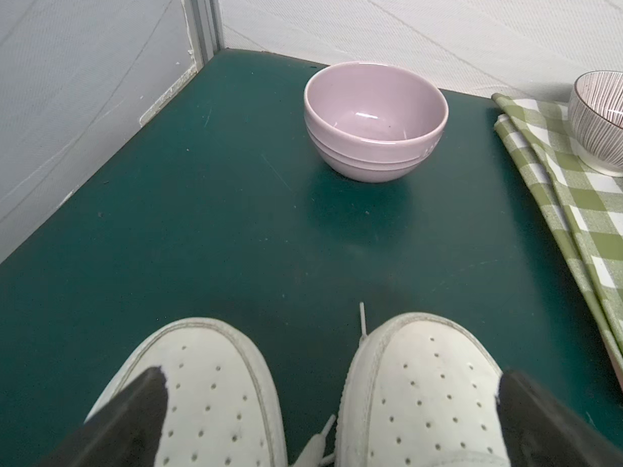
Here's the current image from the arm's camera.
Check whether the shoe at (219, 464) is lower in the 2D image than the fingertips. Yes.
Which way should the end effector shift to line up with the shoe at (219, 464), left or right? For alignment with the shoe at (219, 464), the direction of travel is left.
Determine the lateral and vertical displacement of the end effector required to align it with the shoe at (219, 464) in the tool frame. The in-plane displacement from the gripper axis to the shoe at (219, 464) amounts to 1.7 inches to the left and 1.9 inches down.
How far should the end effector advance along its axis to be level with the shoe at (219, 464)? The approach depth from the fingertips to the shoe at (219, 464) is about 0.3 inches.
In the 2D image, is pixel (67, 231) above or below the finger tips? In the 2D image, pixel (67, 231) is above the finger tips.
